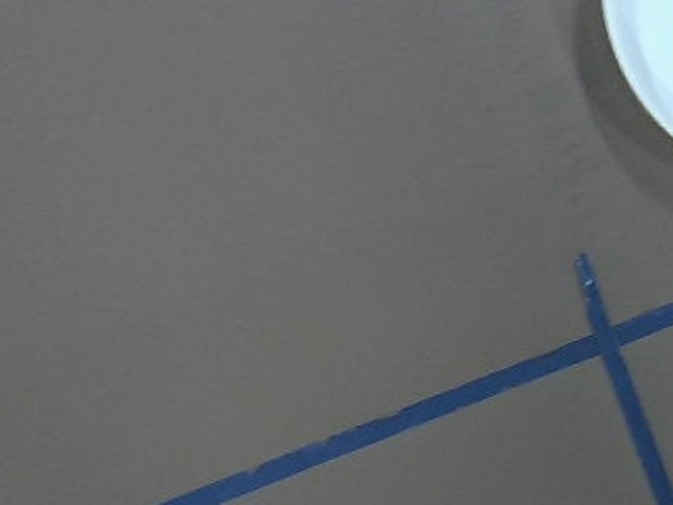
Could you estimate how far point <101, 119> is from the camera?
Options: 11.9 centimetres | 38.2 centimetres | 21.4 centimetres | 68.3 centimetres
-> 38.2 centimetres
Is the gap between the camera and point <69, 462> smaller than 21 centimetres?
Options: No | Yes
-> No
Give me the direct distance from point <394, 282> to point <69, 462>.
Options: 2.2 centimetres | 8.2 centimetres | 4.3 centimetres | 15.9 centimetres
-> 15.9 centimetres
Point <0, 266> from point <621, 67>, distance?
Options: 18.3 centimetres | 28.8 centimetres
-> 28.8 centimetres
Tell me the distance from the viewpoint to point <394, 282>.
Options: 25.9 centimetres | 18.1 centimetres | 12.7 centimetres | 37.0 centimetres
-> 37.0 centimetres
